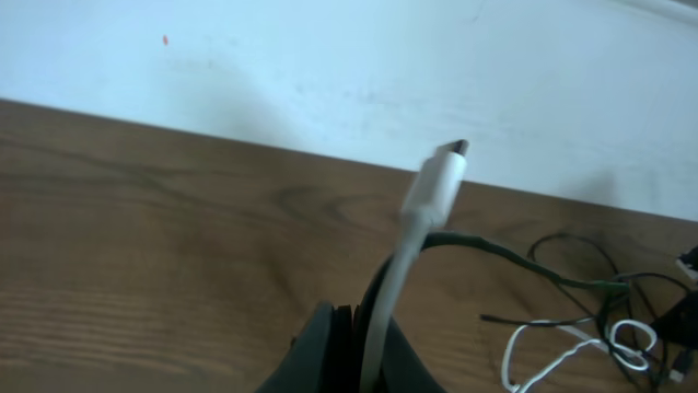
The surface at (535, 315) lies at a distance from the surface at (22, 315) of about 688 mm.
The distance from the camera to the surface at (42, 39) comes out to 457 mm.
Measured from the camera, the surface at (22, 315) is 401 mm away.
